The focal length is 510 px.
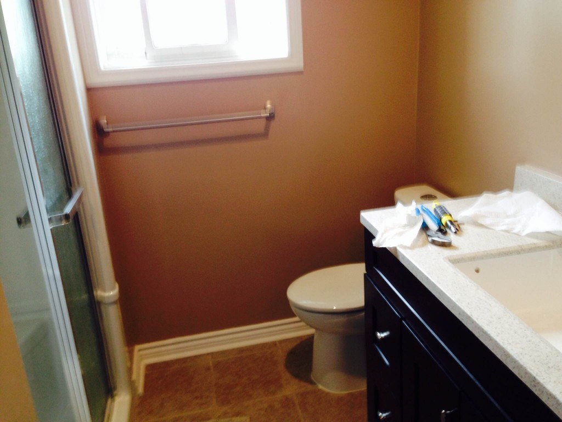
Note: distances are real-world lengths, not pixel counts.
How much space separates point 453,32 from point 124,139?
132 centimetres

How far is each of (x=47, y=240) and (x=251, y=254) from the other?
3.63ft

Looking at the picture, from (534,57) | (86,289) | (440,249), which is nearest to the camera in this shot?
(440,249)

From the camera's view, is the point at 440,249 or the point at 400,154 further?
the point at 400,154

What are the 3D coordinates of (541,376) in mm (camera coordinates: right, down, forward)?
(394, 250, 769)

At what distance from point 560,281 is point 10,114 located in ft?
4.37

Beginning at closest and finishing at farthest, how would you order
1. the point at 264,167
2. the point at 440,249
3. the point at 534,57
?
1. the point at 440,249
2. the point at 534,57
3. the point at 264,167

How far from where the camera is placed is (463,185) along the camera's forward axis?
6.29ft

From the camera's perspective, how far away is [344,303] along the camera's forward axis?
1.91 metres

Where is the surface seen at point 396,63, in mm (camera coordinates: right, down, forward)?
(486, -620, 2141)

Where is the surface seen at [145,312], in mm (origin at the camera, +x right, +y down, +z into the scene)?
(-613, 462, 2309)

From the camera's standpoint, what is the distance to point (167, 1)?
6.67 ft

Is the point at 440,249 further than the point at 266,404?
No

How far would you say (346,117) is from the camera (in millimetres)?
2178

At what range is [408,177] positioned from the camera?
2309 mm

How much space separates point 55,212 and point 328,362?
1.20 m

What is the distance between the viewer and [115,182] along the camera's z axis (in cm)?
208

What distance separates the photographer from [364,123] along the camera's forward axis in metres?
2.20

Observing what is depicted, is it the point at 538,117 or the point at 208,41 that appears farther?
the point at 208,41

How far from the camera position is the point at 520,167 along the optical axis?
1540 millimetres

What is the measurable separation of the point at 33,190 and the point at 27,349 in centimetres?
38

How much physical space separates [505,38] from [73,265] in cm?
156

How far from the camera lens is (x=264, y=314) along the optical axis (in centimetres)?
243
